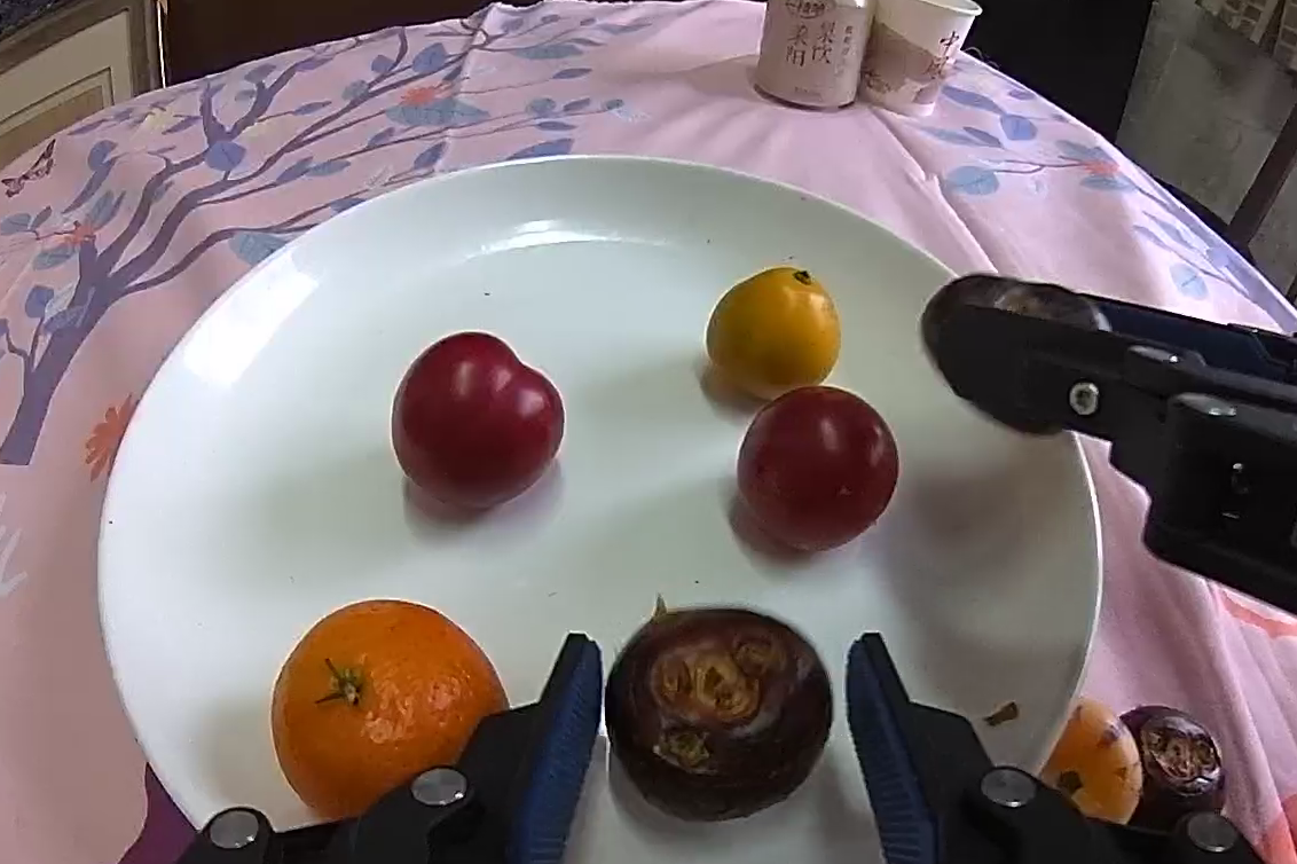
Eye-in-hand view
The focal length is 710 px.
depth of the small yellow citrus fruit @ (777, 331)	19 cm
